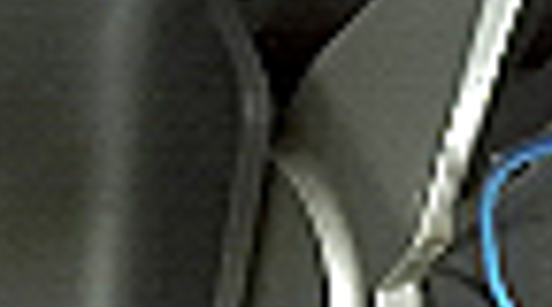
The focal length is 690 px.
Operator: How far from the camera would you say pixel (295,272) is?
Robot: about 230 millimetres
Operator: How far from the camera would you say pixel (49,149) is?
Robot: about 237 millimetres
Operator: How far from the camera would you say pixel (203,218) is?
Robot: about 238 millimetres
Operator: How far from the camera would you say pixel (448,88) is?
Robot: about 189 millimetres
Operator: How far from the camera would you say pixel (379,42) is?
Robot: about 209 millimetres
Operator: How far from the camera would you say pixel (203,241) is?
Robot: about 240 millimetres
